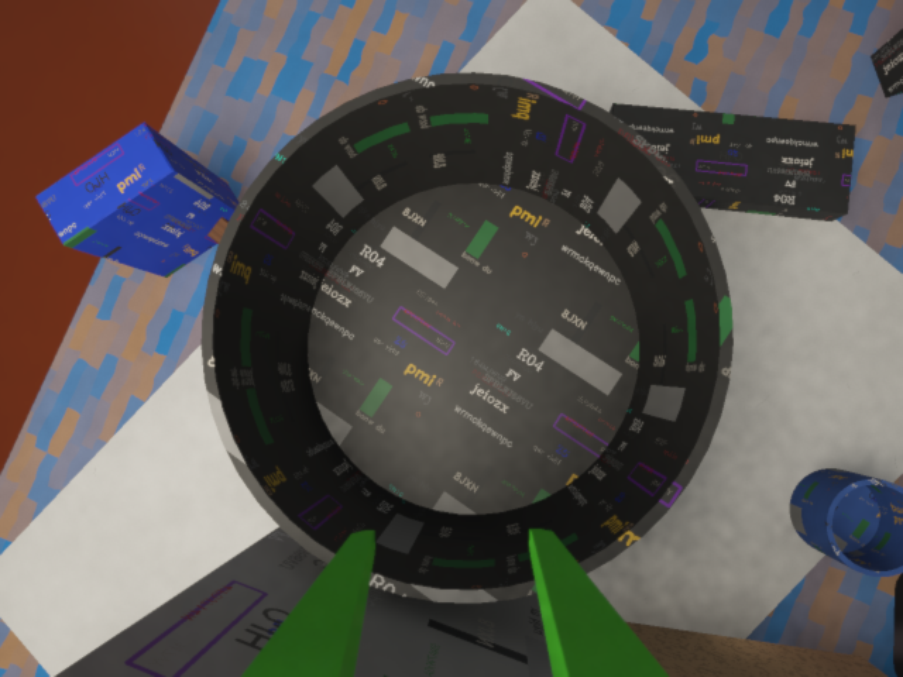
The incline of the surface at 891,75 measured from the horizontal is 90°.
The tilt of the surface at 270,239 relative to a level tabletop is 89°.
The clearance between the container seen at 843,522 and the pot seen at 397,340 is 3.6 inches.
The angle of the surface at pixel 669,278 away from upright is 2°.
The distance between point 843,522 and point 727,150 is 8.0 inches.
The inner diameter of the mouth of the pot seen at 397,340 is 7.5 inches.
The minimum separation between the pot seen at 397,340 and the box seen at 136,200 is 2.0 inches.
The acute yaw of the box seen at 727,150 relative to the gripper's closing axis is 8°.
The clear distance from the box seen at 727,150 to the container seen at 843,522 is 5.2 inches.
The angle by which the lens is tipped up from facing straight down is 6°.
